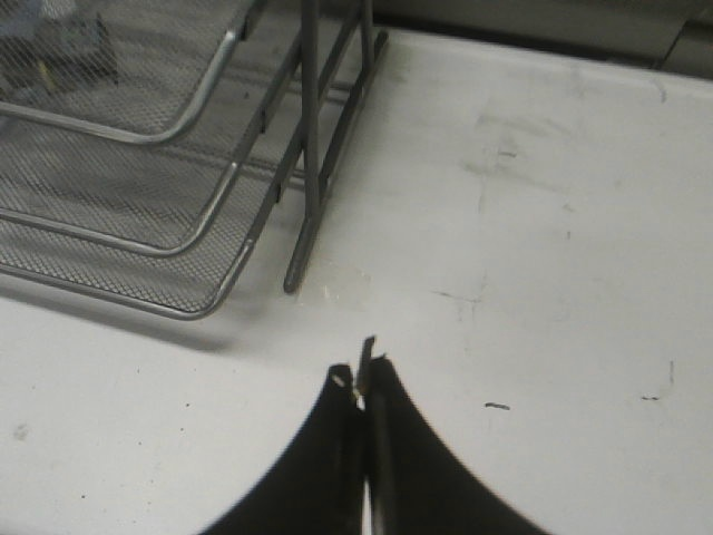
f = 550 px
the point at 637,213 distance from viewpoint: 0.425 m
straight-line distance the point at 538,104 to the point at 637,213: 0.130 m
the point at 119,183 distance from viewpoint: 0.421 m
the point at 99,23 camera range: 0.283 m
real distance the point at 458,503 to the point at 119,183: 0.411 m
